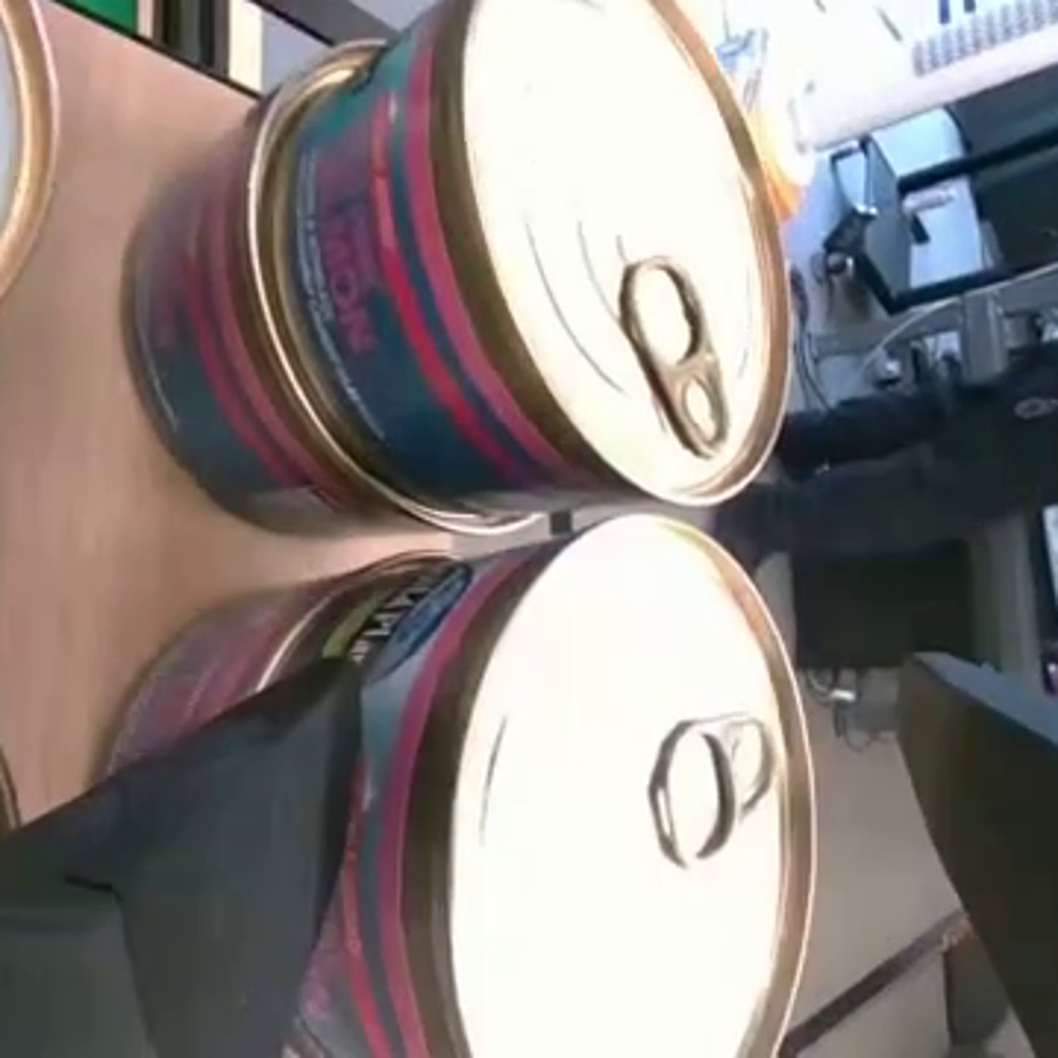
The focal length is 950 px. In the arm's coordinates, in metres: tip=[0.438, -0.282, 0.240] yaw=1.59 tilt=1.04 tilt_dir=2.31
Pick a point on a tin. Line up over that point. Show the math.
Tin: pixel (518, 221)
Going straight down, the gripper lands at: (572, 699)
Offset right in the picture: about -0.011 m
Offset up in the picture: about 0.060 m
Picture right, in the arm's axes = (cos(yaw), sin(yaw)) = (cos(1.59), sin(1.59)) = (-0.019, 1.000)
Picture up, in the arm's axes = (-sin(yaw), cos(yaw)) = (-1.000, -0.019)
Move = offset right * picture right + offset up * picture up = -0.011 * (-0.019, 1.000) + 0.060 * (-1.000, -0.019) = (-0.060, -0.012) m
Goal = tip + move = (0.438, -0.282) + (-0.060, -0.012) = (0.378, -0.294) m
Length of the move = sqrt((-0.060)^2 + (-0.012)^2) = 0.061 m
Lined up before moving (within 0.02 m)? 0.061 >= 0.02, so no
